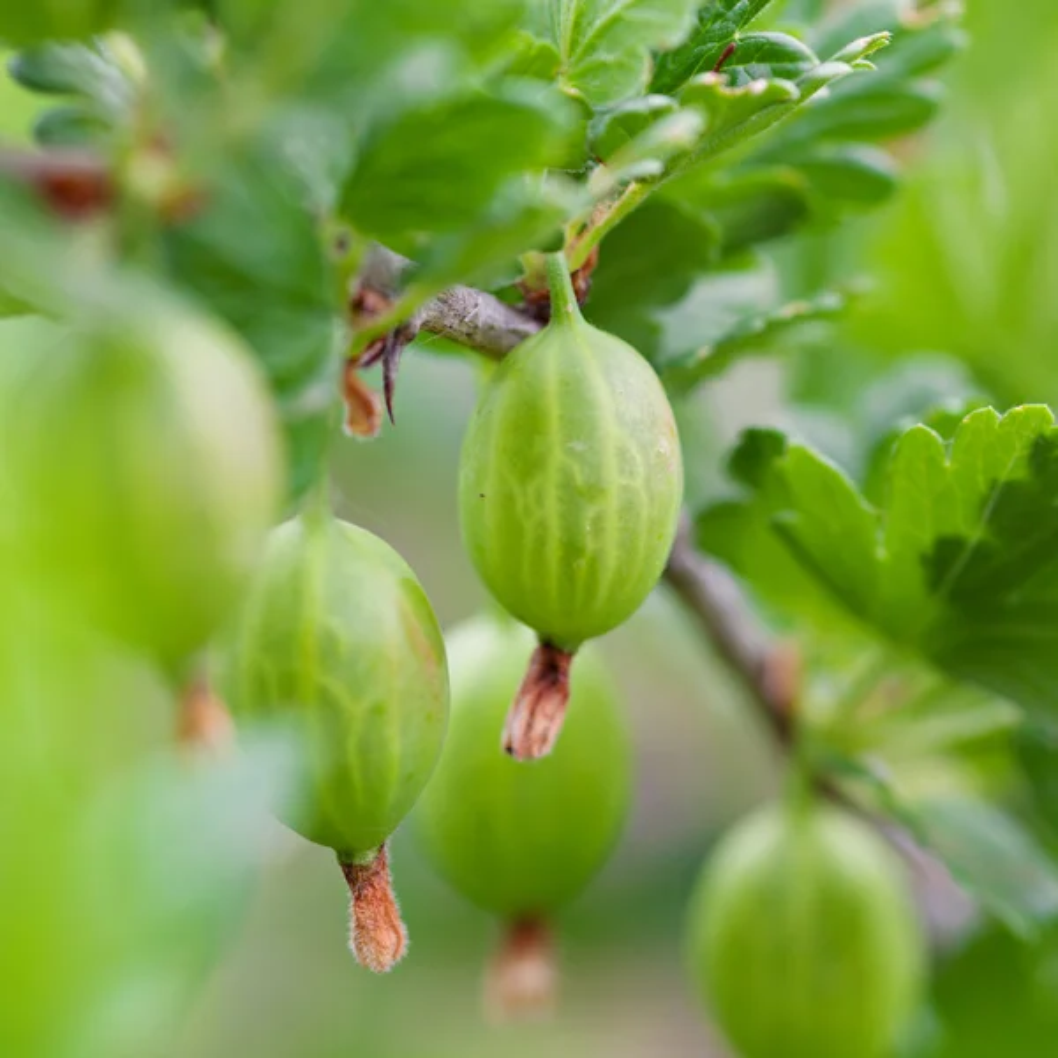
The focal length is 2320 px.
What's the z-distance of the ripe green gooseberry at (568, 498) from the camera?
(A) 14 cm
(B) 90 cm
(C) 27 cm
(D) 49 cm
(A)
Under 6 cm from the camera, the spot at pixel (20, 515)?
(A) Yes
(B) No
(B)
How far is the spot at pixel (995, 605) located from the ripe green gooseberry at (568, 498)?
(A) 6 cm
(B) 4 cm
(A)
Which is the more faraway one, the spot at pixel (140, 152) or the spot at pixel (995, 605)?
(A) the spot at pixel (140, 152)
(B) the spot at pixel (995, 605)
(B)
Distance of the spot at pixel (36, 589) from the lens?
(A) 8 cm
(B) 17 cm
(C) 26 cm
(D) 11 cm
(D)
